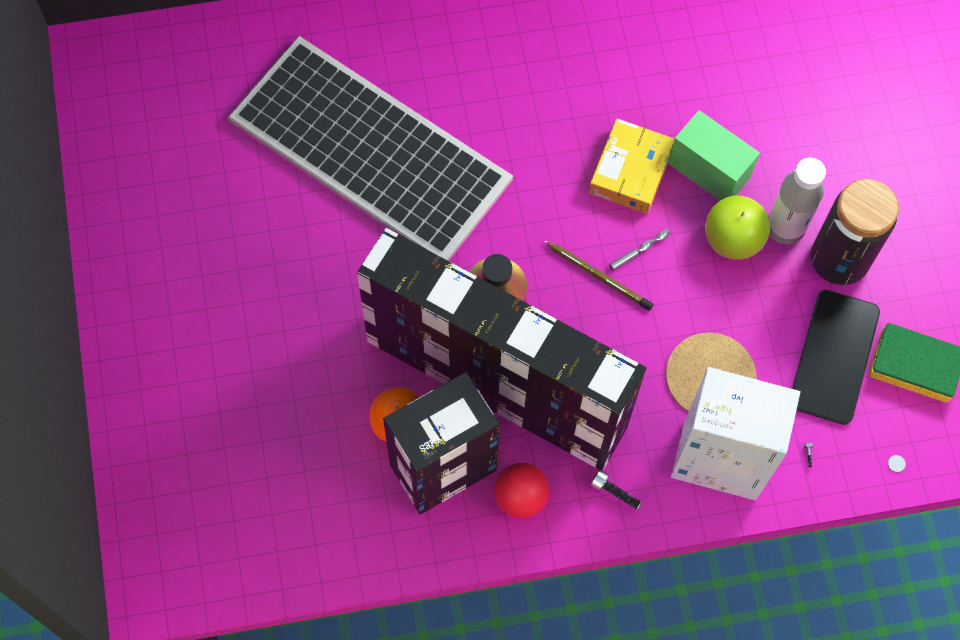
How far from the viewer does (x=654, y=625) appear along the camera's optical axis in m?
2.63

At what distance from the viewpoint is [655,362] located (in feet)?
5.86

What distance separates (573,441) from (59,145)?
0.67 metres

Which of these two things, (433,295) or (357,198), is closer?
(433,295)

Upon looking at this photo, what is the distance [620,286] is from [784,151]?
0.834ft

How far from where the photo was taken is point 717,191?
6.040ft

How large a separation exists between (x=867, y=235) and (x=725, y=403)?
0.26m

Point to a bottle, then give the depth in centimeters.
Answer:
[797, 201], 174.0 centimeters

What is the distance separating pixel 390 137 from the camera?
6.096 feet

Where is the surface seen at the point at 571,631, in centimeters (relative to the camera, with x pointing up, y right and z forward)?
(-49.0, 14.4, 262.5)

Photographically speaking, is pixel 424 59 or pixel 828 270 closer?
pixel 828 270

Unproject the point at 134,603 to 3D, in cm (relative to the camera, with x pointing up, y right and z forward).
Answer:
(-28.7, -35.0, 168.9)

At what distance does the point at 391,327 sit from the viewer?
5.574 ft

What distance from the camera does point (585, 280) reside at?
1.82m

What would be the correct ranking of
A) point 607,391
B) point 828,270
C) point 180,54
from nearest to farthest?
point 607,391
point 828,270
point 180,54

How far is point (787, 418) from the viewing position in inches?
62.20

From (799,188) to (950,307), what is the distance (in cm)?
23.4

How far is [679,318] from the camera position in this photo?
1804 mm

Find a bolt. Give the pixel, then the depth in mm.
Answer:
[610, 487], 1721 mm
